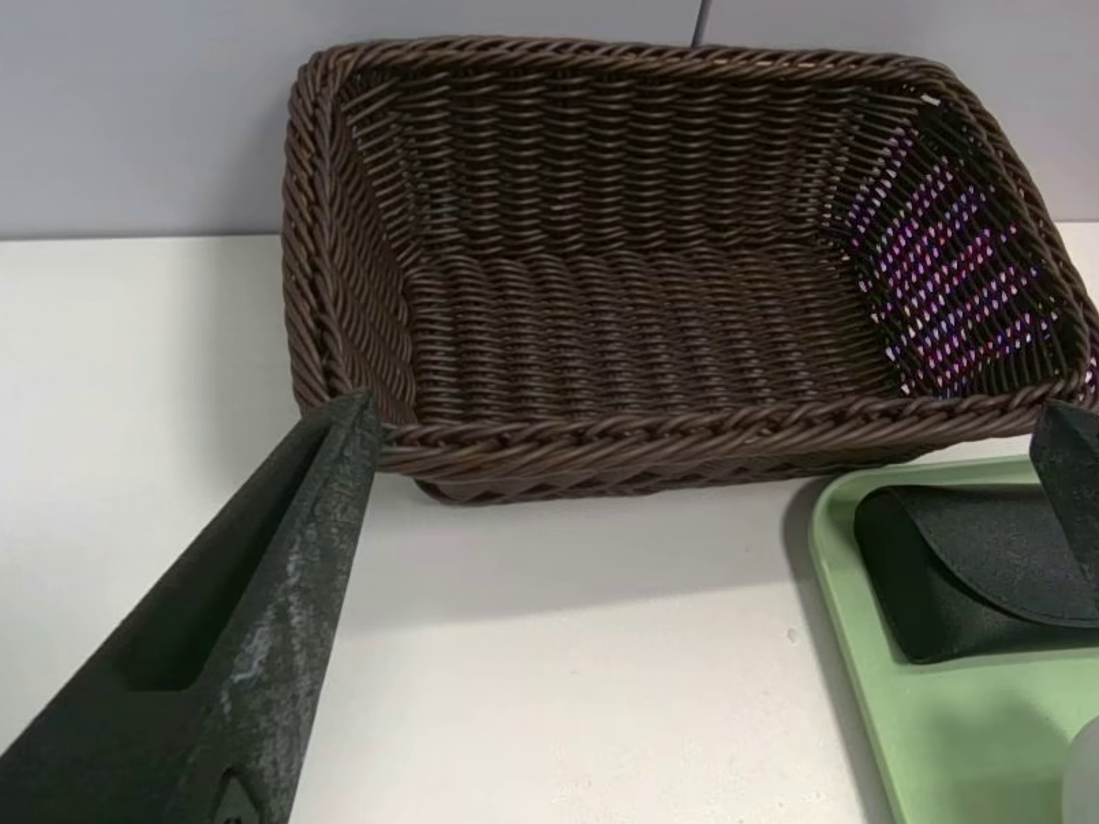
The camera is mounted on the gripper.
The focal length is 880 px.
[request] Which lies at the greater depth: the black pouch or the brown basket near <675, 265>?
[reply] The brown basket is the farther one.
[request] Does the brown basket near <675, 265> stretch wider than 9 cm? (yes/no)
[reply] yes
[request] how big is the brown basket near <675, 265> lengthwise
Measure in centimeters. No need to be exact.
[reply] Best guess, 30 cm.
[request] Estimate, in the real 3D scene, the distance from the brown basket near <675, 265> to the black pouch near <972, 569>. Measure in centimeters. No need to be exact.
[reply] Just about 20 cm.
